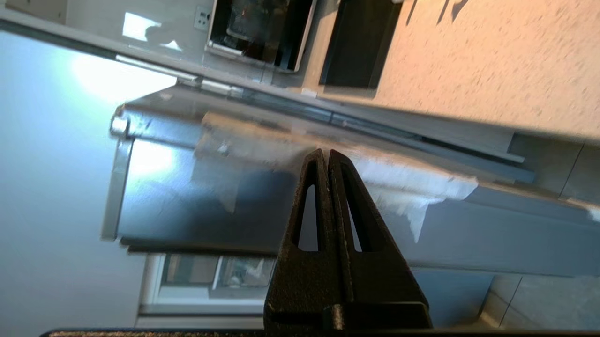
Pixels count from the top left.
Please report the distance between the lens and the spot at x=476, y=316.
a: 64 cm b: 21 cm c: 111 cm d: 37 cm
c
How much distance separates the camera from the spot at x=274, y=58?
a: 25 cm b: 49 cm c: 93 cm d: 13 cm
c
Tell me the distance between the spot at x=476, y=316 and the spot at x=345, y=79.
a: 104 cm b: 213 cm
a
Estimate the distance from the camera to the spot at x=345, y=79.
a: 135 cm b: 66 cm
b
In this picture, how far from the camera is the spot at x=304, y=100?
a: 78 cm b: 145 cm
a
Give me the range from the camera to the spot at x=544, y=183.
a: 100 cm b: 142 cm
a
